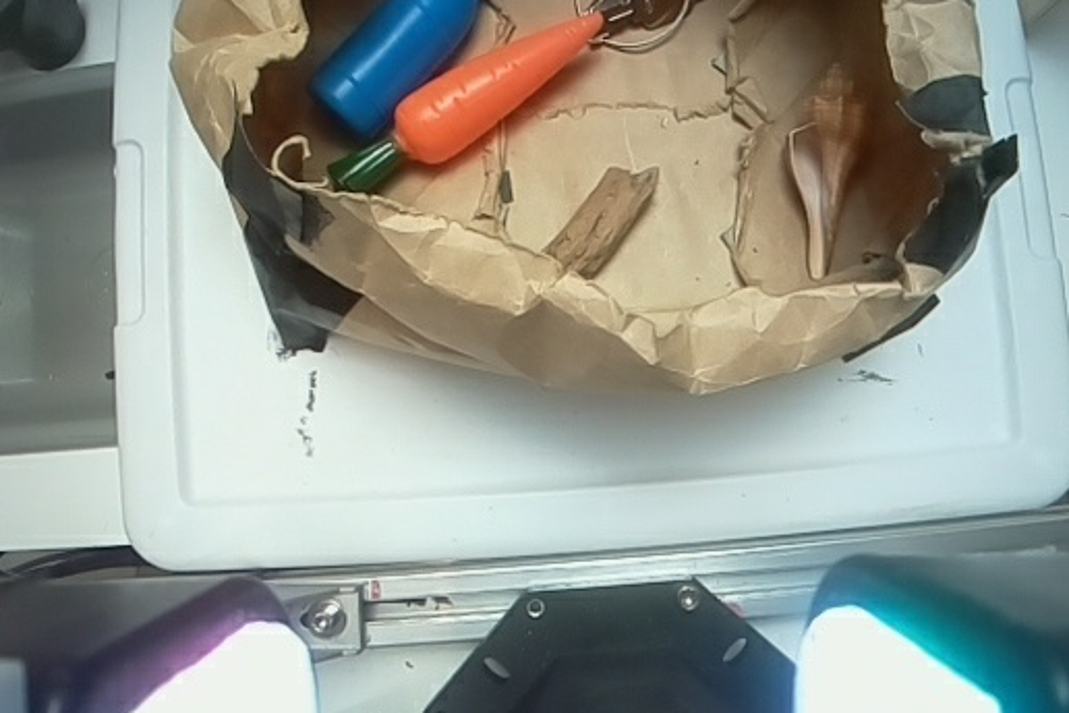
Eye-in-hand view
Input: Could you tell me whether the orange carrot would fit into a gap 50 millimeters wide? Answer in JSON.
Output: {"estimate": true}
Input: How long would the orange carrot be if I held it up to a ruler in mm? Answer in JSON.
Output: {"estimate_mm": 100}
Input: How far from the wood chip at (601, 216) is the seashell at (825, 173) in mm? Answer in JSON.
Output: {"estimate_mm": 96}
